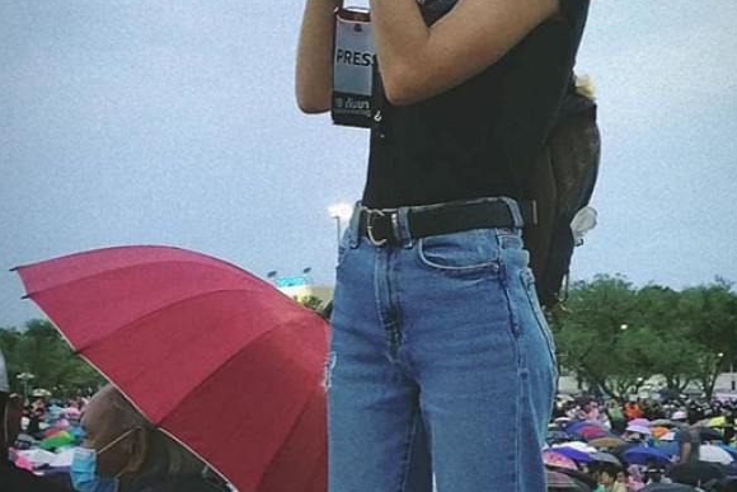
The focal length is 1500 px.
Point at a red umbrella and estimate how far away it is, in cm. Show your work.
Position in the image: (203, 365)
Endpoints: (69, 254), (325, 469)
Apparent size = sqrt((325 - 69)^2 + (469 - 254)^2) = 334 px
Actual size: about 59.5 cm
Distance from the camera = focal length * actual size / apparent size = 1500 * 59.5 / 334 = 267.2 cm
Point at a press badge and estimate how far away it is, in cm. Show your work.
Position in the image: (355, 70)
Endpoints: (352, 9), (357, 127)
Apparent size = sqrt((357 - 352)^2 + (127 - 9)^2) = 118 px
Actual size: about 17.9 cm
Distance from the camera = focal length * actual size / apparent size = 1500 * 17.9 / 118 = 227.5 cm
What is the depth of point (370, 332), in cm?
227.1
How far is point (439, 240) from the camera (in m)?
2.198
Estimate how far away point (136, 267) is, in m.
2.497
